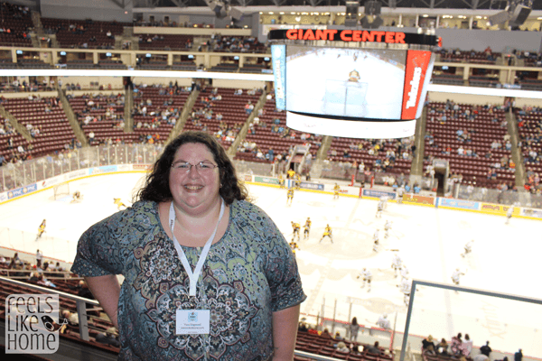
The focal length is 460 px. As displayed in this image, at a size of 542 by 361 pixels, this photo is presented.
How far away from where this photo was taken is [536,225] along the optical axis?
78.6 feet

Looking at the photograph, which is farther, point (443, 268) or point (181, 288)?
point (443, 268)

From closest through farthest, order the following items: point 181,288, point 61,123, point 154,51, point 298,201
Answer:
point 181,288 → point 298,201 → point 61,123 → point 154,51

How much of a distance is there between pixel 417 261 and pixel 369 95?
273 inches

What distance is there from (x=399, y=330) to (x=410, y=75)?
1498cm

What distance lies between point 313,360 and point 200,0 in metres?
45.6

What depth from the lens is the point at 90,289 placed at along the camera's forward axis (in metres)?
2.67

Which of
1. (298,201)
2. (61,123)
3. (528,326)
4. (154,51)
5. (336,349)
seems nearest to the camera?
(528,326)

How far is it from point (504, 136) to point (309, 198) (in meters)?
15.1

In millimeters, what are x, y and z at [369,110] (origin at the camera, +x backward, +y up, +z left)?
(-17562, 2657, -3719)

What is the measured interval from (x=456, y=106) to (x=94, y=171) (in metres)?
27.0

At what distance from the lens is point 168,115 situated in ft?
123

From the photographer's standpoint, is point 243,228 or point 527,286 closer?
point 243,228

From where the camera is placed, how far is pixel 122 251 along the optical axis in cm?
243

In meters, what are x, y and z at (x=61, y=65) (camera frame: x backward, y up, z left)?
(-35.44, 8.82, 16.01)

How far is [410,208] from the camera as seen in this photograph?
25969mm

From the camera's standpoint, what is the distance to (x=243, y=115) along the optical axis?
1479 inches

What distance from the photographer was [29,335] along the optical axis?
320 cm

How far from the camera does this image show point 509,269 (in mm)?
18234

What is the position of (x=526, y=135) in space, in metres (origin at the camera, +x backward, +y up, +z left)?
(-31.56, 3.05, -17.40)

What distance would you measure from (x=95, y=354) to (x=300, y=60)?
16139 mm

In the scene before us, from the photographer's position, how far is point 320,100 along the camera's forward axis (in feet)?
59.2
